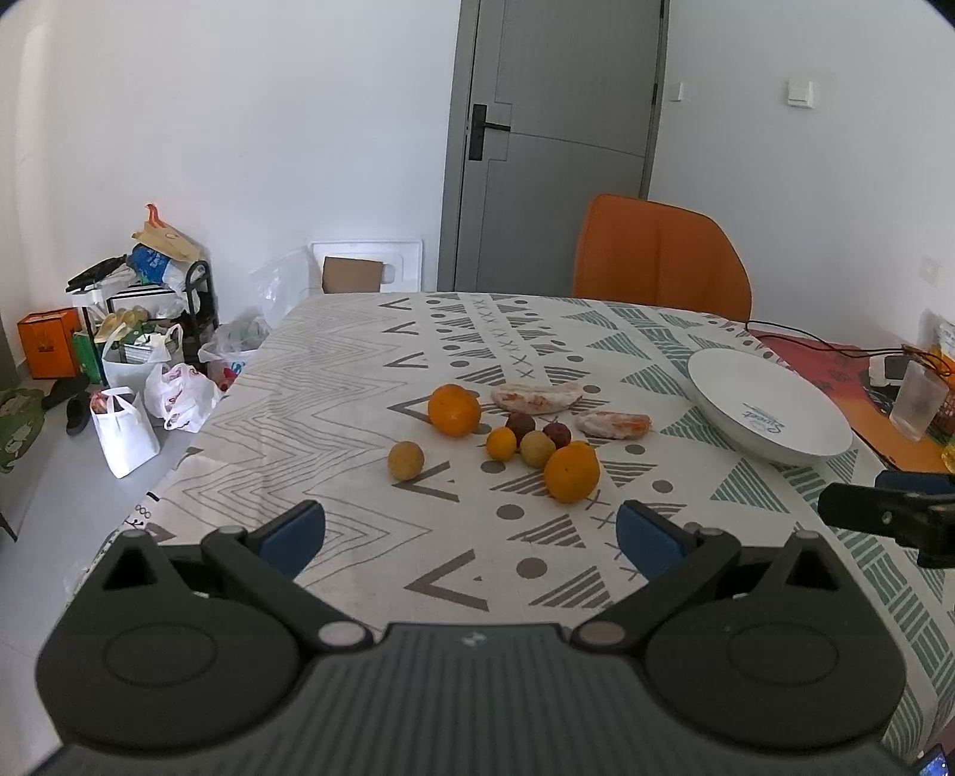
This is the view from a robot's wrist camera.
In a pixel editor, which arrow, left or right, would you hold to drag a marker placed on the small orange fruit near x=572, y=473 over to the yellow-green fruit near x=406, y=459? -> Left
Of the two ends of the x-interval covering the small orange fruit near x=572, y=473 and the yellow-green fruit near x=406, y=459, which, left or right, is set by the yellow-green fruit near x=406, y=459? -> Left
